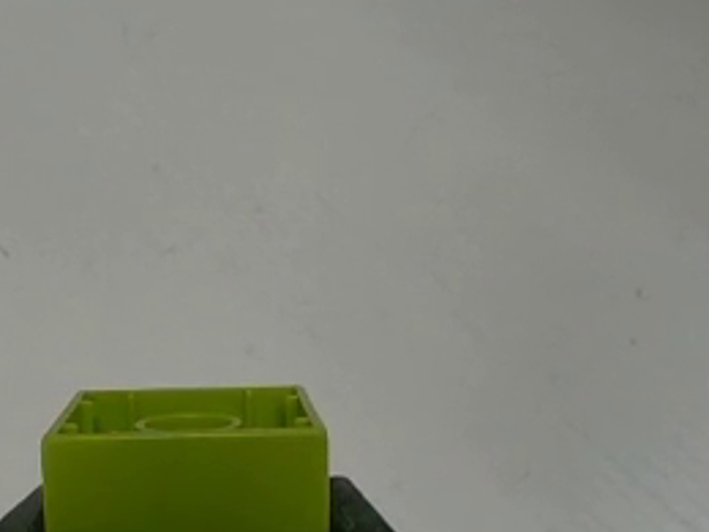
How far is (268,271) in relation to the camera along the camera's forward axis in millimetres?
369

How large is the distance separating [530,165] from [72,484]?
27.3cm

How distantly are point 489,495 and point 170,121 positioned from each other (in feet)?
0.593

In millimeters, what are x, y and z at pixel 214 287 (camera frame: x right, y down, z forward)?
(-49, 8, 371)

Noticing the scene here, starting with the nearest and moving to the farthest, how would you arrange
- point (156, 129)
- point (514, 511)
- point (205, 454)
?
1. point (205, 454)
2. point (514, 511)
3. point (156, 129)

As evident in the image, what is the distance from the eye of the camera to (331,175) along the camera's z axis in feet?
1.246

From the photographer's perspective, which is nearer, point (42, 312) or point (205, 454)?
point (205, 454)

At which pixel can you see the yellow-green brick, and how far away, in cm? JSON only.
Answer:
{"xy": [184, 489], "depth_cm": 11.8}

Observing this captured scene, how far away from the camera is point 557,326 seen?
0.343 meters

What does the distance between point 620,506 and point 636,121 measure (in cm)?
12.7

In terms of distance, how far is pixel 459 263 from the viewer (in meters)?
0.358

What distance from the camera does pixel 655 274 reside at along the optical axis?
0.345 m

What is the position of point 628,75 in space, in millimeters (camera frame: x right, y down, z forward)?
(90, -62, 375)

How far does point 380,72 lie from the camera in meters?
0.393

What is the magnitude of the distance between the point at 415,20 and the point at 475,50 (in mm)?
26

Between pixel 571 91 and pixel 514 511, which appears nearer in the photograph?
pixel 514 511

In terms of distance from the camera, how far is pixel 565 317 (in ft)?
1.128

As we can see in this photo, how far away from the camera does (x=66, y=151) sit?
15.97 inches
